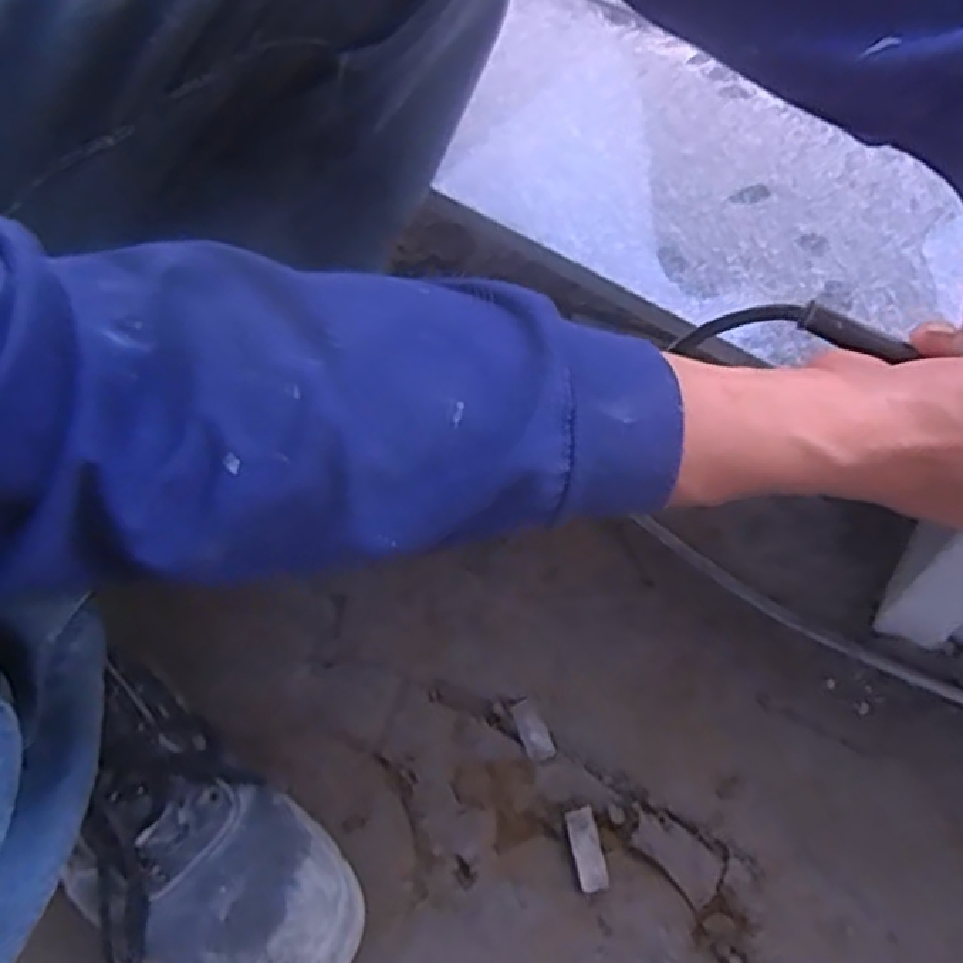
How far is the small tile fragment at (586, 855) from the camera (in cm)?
53.4
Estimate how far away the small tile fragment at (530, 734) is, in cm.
57.3
